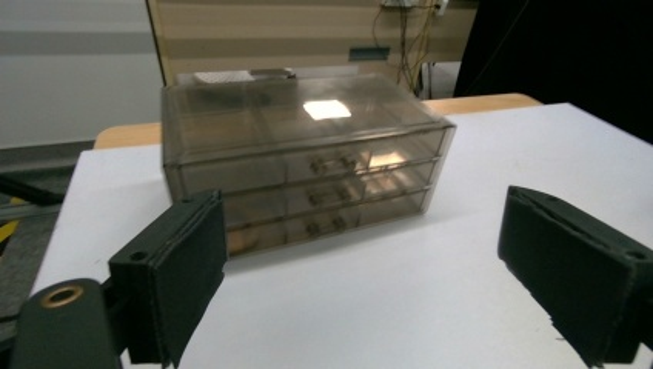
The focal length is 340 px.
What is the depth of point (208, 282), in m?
0.083
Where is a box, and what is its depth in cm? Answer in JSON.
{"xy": [318, 149], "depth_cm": 24.8}
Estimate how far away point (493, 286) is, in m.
0.287
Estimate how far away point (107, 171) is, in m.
0.359
